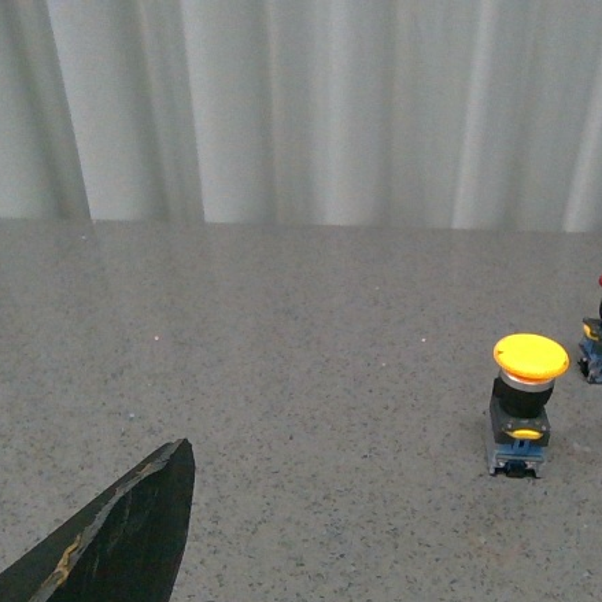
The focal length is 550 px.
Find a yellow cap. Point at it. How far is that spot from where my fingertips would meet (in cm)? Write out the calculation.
Where the fingertips would meet: at (408, 452), depth ≈ 10.2 cm
Yellow cap: at (532, 357), depth ≈ 28.1 cm
Forward = object depth - fingertip depth = 28.1 - 10.2 = 17.9 cm
Right of the fingertips ≈ 8.0 cm
Down from the fingertips ≈ -1.1 cm
Straight-line distance = √(forward² + right² + down²) = √(17.9² + 8.0² + (-1.1)²) = 19.6 cm
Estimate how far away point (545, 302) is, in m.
0.507
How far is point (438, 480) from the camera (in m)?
0.303
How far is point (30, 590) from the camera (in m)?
0.063
